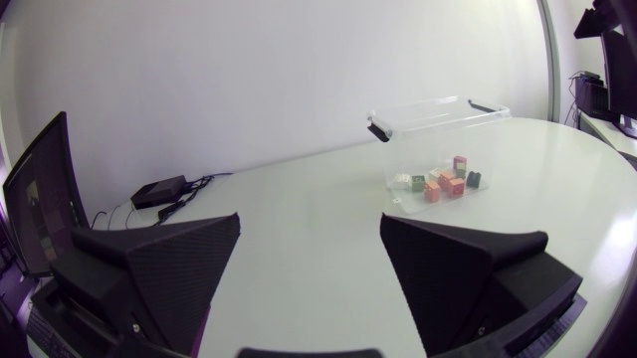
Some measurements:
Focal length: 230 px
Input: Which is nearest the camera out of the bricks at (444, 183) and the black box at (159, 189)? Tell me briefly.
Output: The bricks, I think.
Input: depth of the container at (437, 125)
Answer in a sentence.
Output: It's roughly 31.3 centimeters from the lens.
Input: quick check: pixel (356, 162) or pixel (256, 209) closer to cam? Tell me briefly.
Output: Pixel (256, 209), by the look of it.
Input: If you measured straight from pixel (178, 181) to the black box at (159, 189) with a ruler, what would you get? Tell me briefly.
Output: Approximately 8.2 centimeters.
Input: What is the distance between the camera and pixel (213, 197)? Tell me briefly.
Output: Maybe 67.5 centimeters.
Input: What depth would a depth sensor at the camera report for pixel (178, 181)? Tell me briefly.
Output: Roughly 73.9 centimeters from the viewpoint.
